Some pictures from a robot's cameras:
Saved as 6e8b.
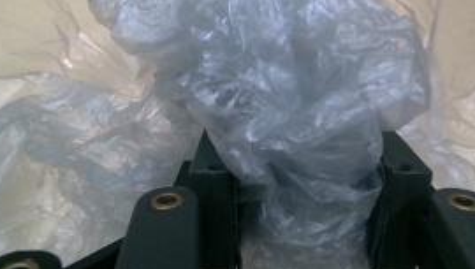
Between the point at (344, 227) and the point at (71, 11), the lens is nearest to the point at (344, 227).
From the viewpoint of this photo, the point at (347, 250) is 3.4 inches away.
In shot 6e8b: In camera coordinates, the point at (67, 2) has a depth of 8.4 inches.
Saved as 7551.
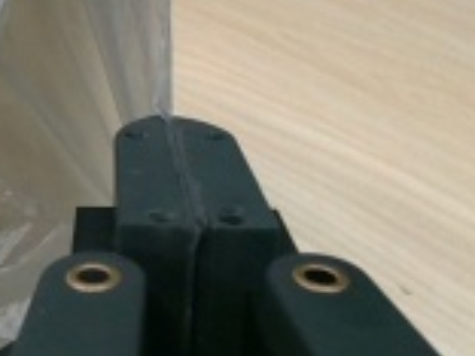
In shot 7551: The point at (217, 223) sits 3.2 inches from the camera.
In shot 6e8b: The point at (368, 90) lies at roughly 3.3 inches from the camera.
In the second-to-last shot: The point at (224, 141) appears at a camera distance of 3.3 inches.
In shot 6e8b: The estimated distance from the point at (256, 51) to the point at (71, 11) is 6.4 inches.
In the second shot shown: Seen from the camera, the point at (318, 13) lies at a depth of 19.4 inches.
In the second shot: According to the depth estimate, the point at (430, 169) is 15.3 inches from the camera.
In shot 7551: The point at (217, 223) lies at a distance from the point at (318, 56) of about 15.4 inches.
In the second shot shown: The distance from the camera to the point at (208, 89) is 16.8 inches.
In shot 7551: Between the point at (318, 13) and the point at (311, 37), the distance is 1.2 inches.
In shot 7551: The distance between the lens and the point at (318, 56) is 18.0 inches.
